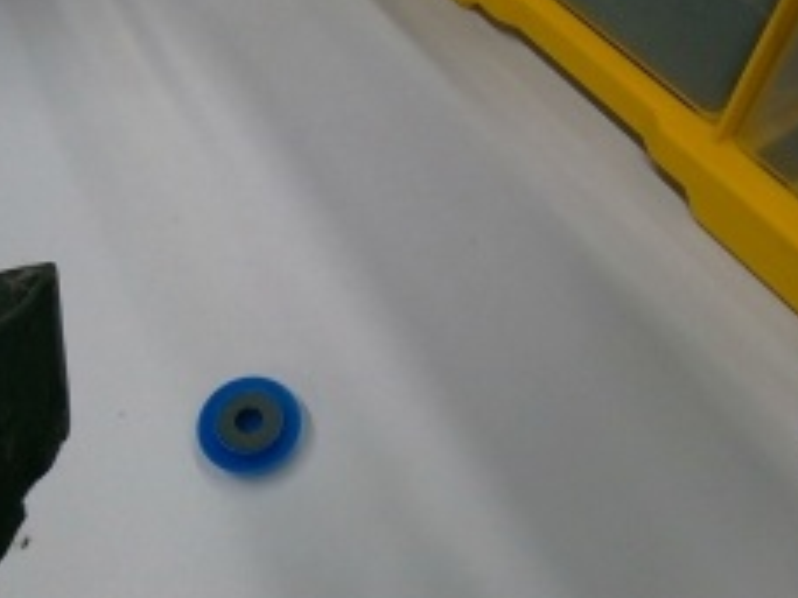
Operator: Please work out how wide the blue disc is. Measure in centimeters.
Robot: 2.8 cm
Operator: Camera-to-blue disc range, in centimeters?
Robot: 21.8 cm
